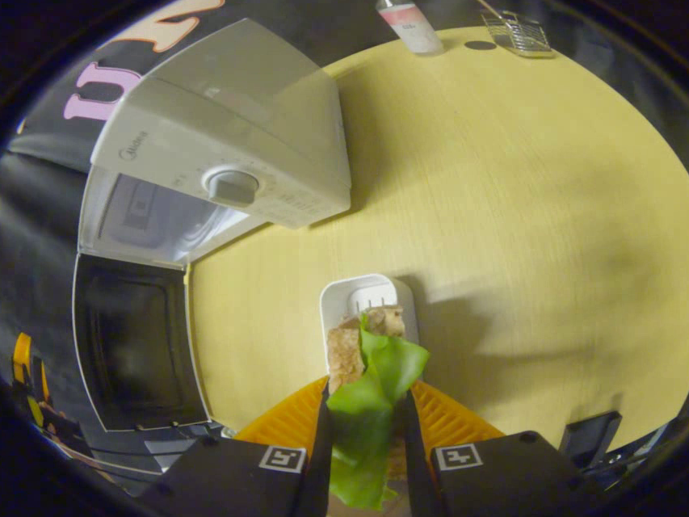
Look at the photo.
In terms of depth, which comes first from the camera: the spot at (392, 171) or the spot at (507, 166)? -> the spot at (507, 166)
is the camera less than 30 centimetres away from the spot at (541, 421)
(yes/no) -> yes
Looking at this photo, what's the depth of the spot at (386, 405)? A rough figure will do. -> 10 centimetres
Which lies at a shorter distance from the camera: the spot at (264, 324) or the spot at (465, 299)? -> the spot at (465, 299)
